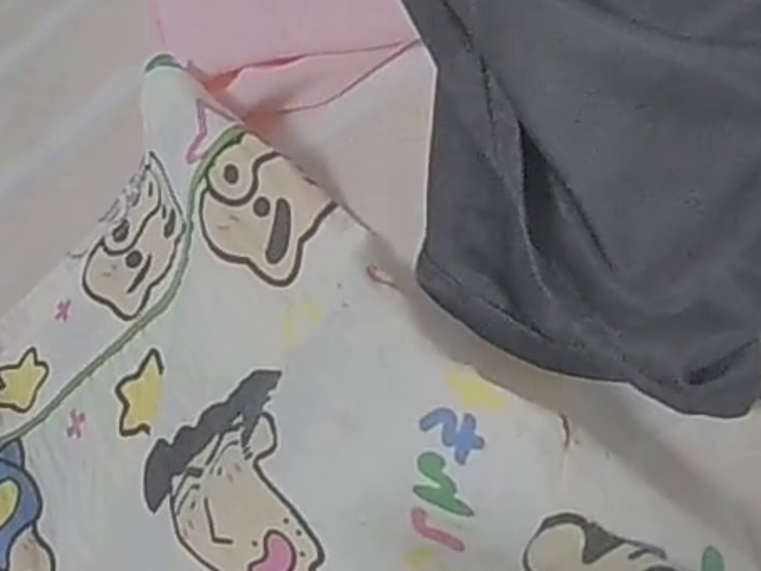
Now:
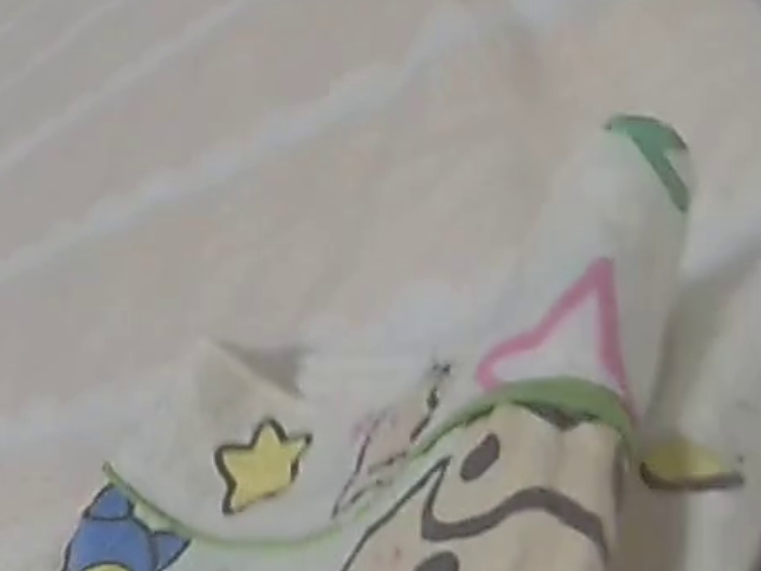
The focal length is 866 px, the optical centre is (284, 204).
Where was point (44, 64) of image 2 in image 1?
out of view
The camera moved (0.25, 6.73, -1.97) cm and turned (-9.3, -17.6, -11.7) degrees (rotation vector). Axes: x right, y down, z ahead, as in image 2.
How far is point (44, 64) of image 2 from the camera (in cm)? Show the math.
Same point in image 1: out of view, so can't triangulate
Depth ≈ 45.7 cm
